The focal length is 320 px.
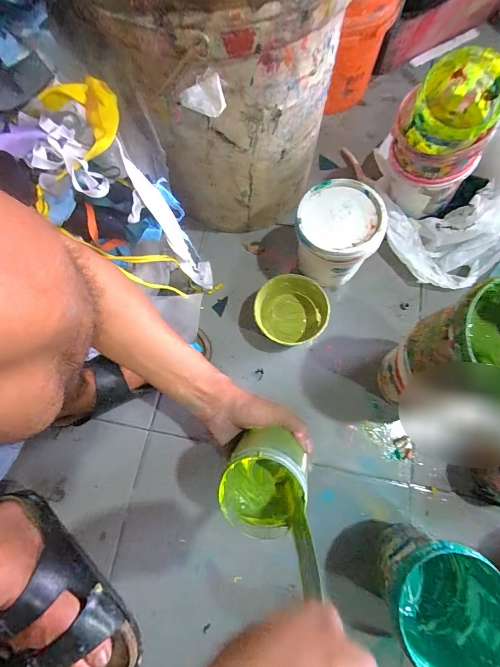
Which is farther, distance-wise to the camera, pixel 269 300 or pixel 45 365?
pixel 269 300

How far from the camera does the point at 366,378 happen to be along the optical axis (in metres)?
0.503

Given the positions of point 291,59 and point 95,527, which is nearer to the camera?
point 291,59

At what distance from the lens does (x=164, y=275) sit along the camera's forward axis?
43.9 cm

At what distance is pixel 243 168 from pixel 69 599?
0.592m

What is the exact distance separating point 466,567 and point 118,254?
1.910 ft

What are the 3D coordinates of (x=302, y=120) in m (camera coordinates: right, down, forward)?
(0.067, -0.270, 0.400)

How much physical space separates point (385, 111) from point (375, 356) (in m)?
0.524

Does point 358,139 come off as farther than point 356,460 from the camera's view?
Yes

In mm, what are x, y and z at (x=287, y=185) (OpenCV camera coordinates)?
(61, -238, 512)

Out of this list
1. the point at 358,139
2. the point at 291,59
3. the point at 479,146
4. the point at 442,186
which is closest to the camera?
the point at 291,59

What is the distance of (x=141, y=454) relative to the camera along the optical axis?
1.682ft

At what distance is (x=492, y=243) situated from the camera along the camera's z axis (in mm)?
505

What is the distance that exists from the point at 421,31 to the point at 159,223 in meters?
0.694

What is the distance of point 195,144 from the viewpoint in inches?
15.79

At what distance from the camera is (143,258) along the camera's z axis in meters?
0.404

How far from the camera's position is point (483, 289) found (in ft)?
0.911

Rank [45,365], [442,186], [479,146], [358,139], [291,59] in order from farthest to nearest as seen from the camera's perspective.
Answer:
[358,139] > [442,186] > [479,146] > [291,59] > [45,365]

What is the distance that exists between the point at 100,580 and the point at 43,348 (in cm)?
45.2

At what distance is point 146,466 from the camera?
1.662 ft

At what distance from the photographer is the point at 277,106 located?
35.8 cm

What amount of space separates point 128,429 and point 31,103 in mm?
427

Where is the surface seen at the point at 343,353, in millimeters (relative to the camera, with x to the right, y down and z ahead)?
(153, 31, 526)
